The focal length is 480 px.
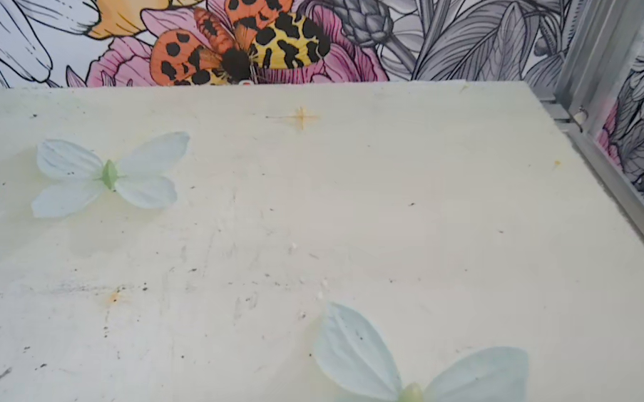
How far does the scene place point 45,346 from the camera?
222 mm

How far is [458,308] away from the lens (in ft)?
0.805

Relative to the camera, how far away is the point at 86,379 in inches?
8.28

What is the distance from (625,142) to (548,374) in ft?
0.904

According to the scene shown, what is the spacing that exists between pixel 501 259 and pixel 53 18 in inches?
14.70

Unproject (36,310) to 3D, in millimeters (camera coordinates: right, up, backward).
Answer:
(-145, -53, -238)

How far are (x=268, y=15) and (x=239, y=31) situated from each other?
0.088ft

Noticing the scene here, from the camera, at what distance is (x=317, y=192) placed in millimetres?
310

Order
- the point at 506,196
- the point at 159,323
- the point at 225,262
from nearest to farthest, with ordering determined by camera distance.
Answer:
the point at 159,323 → the point at 225,262 → the point at 506,196

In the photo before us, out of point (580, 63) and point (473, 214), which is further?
point (580, 63)

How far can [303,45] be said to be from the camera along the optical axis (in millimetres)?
421

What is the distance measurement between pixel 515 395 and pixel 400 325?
0.060 m

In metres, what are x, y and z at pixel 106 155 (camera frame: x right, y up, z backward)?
(-0.148, 0.027, -0.333)

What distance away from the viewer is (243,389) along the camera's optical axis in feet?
0.684

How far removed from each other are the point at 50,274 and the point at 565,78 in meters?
0.431

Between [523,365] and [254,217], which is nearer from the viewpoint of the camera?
[523,365]

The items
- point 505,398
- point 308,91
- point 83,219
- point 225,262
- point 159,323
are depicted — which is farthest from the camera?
point 308,91

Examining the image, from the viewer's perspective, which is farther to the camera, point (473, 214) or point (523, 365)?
point (473, 214)

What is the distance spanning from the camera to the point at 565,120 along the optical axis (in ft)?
1.392

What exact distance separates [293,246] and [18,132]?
0.227m

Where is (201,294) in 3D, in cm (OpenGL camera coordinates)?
(-6.4, -4.7, -24.8)

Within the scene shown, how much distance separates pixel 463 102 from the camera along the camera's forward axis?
1.297 feet

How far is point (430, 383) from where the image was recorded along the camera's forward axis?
213mm
